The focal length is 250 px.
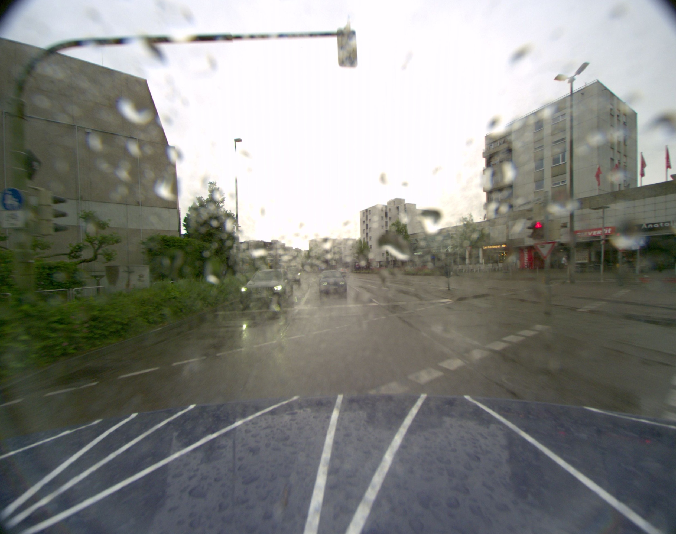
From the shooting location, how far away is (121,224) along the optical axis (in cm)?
1725

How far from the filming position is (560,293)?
11.8 metres

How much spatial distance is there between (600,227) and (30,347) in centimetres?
3830

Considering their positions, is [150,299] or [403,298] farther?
[403,298]

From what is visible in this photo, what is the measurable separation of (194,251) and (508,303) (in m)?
19.7

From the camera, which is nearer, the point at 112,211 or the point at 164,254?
the point at 164,254

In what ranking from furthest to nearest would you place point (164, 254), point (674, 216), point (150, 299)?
1. point (674, 216)
2. point (164, 254)
3. point (150, 299)

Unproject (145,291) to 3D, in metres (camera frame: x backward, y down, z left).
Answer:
(-8.34, 0.82, 6.44)

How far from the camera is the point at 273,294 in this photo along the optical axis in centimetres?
1041

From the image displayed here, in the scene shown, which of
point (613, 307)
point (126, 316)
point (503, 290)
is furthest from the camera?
point (503, 290)

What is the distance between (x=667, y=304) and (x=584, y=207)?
2417cm

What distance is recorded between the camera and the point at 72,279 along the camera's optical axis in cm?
973

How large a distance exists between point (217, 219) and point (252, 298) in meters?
23.5

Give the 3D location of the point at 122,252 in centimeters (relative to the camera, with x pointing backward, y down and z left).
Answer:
(-1722, -97, 1483)

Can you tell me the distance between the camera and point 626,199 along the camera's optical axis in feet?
76.4

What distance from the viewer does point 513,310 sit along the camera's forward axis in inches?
324

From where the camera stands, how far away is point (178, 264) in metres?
16.4

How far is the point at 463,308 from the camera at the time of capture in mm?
9176

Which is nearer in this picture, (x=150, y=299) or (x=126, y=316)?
(x=126, y=316)

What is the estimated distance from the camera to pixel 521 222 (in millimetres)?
31431

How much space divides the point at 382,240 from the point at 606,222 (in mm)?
51771

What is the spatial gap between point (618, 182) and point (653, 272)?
73.7ft

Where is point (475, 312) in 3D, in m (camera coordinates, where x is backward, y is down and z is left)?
(-8.40, 1.56, -4.76)
